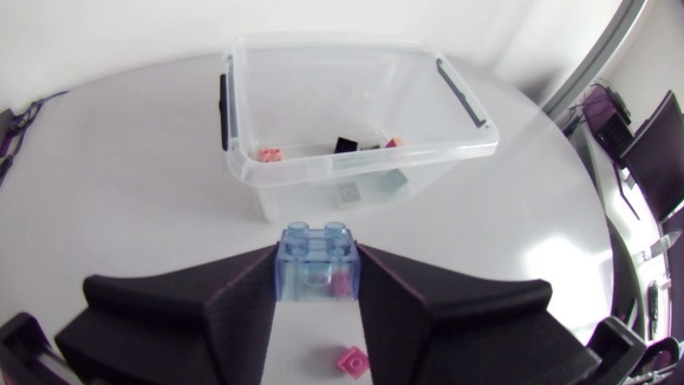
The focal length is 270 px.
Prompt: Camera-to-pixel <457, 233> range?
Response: 40.6 centimeters

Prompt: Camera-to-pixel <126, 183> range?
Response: 30.9 centimeters

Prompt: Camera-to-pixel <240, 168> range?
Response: 18.0 centimeters

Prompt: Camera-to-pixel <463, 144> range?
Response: 24.0 centimeters

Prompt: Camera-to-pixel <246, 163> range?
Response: 17.8 centimeters

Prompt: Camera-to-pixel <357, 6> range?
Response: 48.5 centimeters

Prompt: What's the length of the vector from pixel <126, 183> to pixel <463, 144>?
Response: 44.8 centimeters

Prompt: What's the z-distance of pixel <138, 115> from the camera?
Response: 36.6 centimeters

